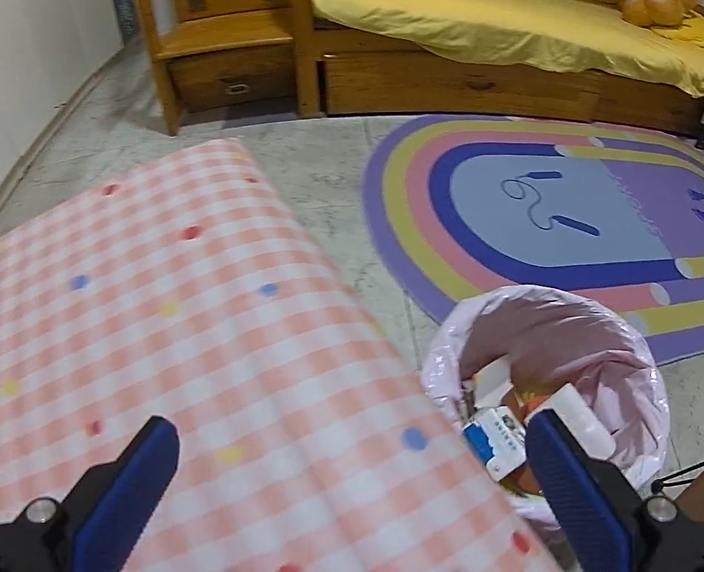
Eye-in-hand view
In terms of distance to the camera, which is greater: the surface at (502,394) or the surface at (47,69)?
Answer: surface at (47,69)
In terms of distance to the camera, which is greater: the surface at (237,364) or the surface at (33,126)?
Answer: surface at (33,126)
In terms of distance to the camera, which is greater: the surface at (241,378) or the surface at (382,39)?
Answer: surface at (382,39)
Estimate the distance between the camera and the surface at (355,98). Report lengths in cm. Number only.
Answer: 120.4
